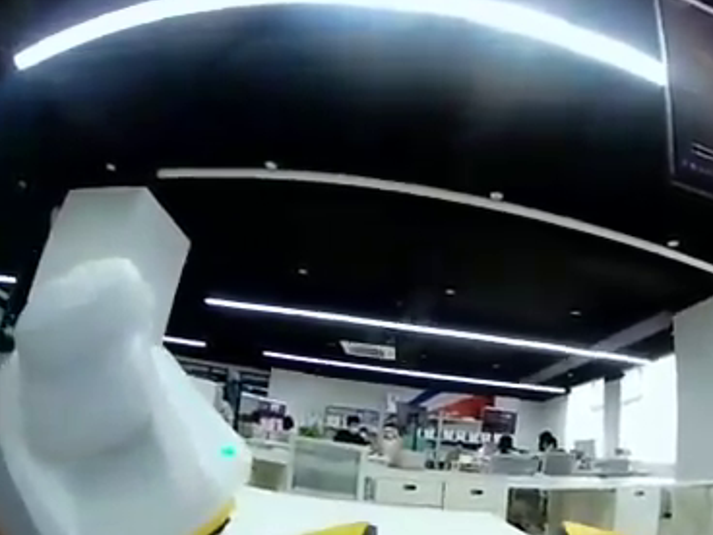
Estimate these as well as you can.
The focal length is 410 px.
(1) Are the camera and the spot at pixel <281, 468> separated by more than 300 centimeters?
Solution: no
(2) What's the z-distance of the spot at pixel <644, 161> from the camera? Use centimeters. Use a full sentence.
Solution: Relative to the camera, the spot at pixel <644, 161> sits at a depth of 214.6 centimeters.
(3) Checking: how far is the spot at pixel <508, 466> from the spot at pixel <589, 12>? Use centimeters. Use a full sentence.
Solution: The spot at pixel <508, 466> and the spot at pixel <589, 12> sit about 362.1 centimeters from each other.
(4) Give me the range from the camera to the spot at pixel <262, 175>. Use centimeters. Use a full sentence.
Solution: Seen from the camera, the spot at pixel <262, 175> lies at a depth of 294.7 centimeters.
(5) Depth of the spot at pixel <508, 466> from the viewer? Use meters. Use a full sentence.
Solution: In camera coordinates, the spot at pixel <508, 466> has a depth of 3.239 meters.
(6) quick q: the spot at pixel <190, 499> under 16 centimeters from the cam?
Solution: yes
